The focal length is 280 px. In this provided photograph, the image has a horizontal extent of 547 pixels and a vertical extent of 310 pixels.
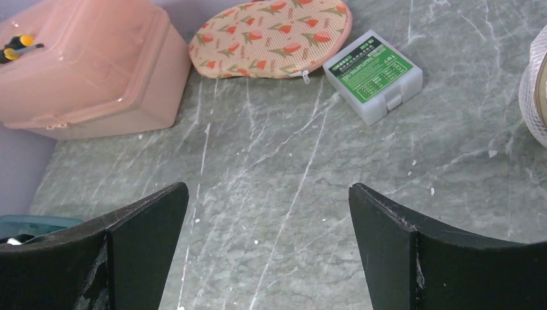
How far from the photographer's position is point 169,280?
0.413 meters

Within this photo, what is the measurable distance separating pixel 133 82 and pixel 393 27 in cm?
42.0

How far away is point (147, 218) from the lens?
0.344 feet

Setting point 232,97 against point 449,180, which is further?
point 232,97

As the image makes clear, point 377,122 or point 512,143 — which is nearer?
point 512,143

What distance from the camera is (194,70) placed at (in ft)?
1.943

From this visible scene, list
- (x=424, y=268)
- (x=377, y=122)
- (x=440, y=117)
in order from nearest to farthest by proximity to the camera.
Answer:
(x=424, y=268)
(x=440, y=117)
(x=377, y=122)

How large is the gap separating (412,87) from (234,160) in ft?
0.906

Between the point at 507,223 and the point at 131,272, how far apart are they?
33.2cm

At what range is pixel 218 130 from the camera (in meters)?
0.493

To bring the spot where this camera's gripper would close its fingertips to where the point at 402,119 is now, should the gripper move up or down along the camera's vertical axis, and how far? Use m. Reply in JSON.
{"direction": "up", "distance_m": 0.063}

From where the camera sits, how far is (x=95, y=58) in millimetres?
406

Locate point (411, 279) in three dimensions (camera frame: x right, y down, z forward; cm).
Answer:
(3.9, 3.7, 8.1)

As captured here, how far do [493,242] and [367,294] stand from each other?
268mm

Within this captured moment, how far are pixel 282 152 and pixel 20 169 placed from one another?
666 mm

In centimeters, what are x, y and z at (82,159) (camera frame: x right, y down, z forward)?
(-45.2, 1.2, 64.1)

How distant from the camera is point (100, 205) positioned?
549 millimetres

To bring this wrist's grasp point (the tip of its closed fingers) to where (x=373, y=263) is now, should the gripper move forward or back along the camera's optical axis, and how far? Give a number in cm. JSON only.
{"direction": "back", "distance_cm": 3.6}

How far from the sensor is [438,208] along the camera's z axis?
12.00 inches

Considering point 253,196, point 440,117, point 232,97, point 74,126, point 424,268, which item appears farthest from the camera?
point 74,126

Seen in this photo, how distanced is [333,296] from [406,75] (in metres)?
0.272

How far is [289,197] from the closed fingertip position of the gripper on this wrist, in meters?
0.240

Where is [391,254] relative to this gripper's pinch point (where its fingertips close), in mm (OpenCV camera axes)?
(44, 15, -55)

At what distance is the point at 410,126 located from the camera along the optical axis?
1.160 ft

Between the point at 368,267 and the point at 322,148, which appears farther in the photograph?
the point at 322,148

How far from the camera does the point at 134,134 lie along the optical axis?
0.594 m

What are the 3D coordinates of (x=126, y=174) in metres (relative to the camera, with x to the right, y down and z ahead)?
(-0.302, 0.040, 0.553)
